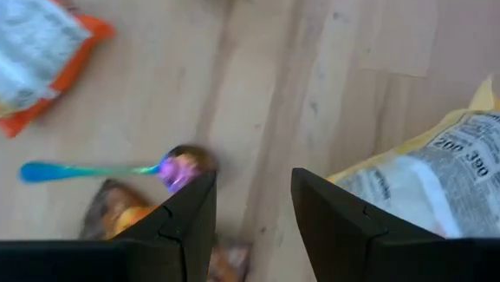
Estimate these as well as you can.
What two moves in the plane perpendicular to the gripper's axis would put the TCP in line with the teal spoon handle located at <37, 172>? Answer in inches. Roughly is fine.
The sideways and vertical offset from the gripper's axis to the teal spoon handle located at <37, 172> is 7 inches left and 2 inches down.
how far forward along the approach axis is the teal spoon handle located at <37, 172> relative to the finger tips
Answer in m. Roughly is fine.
The teal spoon handle located at <37, 172> is 0.11 metres ahead.
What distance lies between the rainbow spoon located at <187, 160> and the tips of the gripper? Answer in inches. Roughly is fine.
Around 4 inches, I'd say.
